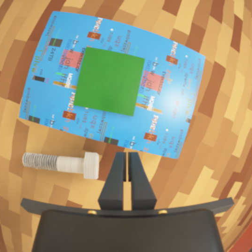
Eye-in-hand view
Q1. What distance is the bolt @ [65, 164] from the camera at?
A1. Maybe 16.4 centimetres.

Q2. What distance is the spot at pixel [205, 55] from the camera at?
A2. Maybe 18.7 centimetres.

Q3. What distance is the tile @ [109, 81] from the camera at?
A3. Maybe 14.5 centimetres.

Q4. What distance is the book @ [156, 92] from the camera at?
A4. Maybe 15.5 centimetres.

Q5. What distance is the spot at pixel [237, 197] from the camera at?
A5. Maybe 24.0 centimetres.

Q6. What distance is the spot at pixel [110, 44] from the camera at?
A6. Maybe 14.2 centimetres.

